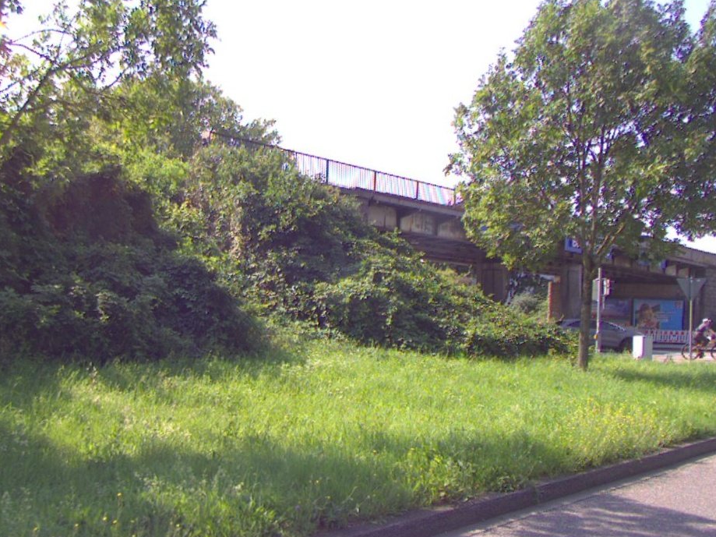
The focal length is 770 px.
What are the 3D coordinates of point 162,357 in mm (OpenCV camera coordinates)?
(-2862, 1245, 11050)

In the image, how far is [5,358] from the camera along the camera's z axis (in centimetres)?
984

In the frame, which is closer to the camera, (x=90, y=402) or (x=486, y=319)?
(x=90, y=402)

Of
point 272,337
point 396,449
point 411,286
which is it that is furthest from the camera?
point 411,286

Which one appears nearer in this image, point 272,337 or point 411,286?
point 272,337

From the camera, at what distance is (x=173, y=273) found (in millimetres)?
13763

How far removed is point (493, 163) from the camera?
19.8 m

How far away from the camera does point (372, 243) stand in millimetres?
20932

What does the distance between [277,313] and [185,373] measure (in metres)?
6.90

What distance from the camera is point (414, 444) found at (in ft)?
23.8

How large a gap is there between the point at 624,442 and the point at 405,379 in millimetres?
3854

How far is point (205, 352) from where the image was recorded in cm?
1248

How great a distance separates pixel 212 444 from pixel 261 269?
12.2 meters

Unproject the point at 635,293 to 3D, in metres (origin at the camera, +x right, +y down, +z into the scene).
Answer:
(21.85, 2.15, 68.31)

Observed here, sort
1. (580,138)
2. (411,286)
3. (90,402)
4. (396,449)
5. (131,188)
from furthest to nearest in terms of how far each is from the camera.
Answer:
(411,286) → (580,138) → (131,188) → (90,402) → (396,449)

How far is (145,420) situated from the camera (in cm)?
753

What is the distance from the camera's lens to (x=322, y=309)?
59.7ft

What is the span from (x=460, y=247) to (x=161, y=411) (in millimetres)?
41022

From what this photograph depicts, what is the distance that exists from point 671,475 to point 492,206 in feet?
38.1

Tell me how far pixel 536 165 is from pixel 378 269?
4223mm

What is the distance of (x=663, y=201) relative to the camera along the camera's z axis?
16.9 meters

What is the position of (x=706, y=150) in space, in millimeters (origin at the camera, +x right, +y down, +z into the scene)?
(7368, -2411, 18947)

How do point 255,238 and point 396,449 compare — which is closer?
point 396,449
